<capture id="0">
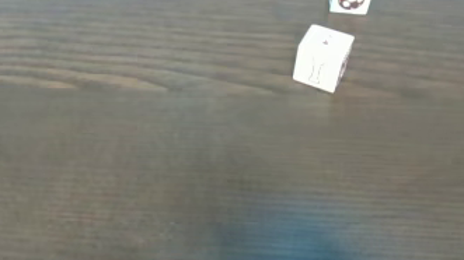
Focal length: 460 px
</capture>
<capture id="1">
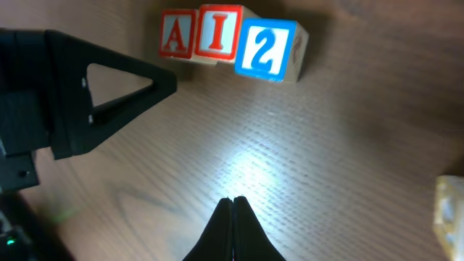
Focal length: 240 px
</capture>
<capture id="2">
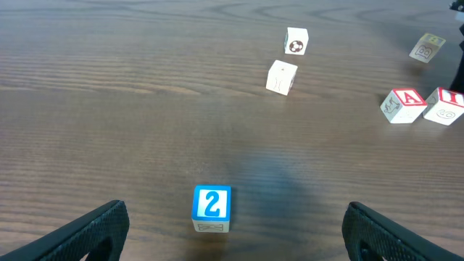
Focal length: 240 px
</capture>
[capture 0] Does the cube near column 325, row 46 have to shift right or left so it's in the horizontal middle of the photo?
left
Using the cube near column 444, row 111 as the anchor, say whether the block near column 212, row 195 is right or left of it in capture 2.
left
